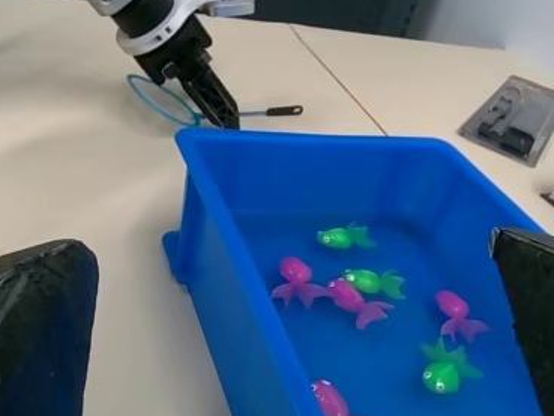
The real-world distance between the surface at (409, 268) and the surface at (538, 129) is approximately 37.0 cm.
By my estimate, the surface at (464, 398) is 29.7 cm from the camera.
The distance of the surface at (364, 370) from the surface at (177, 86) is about 35.0 cm.
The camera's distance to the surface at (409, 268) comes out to 38.5 cm.
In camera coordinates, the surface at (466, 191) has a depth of 37.2 cm.
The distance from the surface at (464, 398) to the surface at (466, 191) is 13.3 cm.
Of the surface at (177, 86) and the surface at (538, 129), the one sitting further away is the surface at (538, 129).
